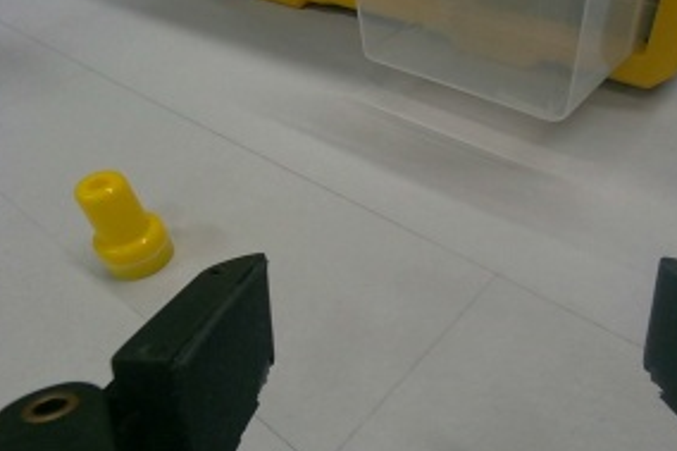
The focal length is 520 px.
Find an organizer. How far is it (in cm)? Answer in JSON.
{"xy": [673, 25], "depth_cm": 23.8}
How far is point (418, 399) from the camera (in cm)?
16.1
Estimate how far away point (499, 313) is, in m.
0.182
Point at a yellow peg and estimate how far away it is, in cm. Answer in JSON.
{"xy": [125, 227], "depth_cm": 18.8}
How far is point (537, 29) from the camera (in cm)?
20.3
